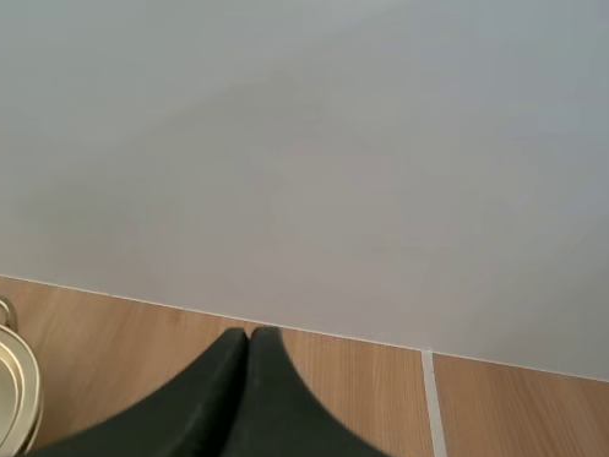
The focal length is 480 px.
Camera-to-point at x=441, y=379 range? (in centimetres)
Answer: 49.8cm
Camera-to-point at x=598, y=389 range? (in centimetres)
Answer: 51.6cm
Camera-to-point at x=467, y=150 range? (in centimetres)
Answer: 35.8cm
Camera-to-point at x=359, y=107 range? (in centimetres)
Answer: 34.4cm
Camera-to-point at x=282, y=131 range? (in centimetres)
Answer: 36.5cm
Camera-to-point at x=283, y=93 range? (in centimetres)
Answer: 34.4cm
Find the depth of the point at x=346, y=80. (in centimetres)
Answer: 33.2cm
